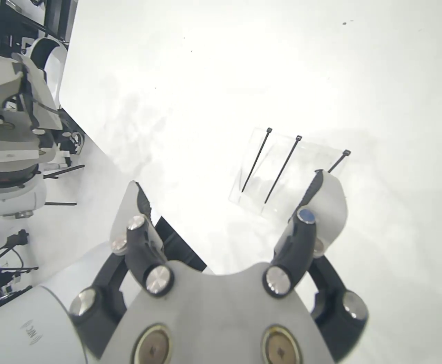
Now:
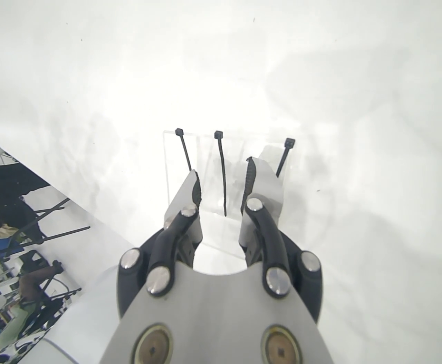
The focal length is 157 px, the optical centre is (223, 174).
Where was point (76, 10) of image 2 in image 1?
[198, 32]
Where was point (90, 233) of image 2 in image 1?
[74, 210]
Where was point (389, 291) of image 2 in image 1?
[382, 285]
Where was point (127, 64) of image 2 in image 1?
[224, 77]
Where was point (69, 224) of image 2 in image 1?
[56, 195]
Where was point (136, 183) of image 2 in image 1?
[191, 163]
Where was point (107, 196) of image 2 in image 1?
[155, 169]
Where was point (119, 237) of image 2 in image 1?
[103, 222]
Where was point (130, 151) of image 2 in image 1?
[196, 137]
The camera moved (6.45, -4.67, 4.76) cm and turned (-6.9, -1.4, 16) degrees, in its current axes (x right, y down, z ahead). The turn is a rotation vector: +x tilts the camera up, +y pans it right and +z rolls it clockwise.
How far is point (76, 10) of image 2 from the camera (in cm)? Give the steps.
Match in image 1: (198, 32)
Lens distortion: too large to triangulate
Estimated depth ≈ 16.4 cm
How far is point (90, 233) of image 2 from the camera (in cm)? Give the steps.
Match in image 1: (74, 210)
Lens distortion: too large to triangulate
Estimated depth ≈ 192.3 cm
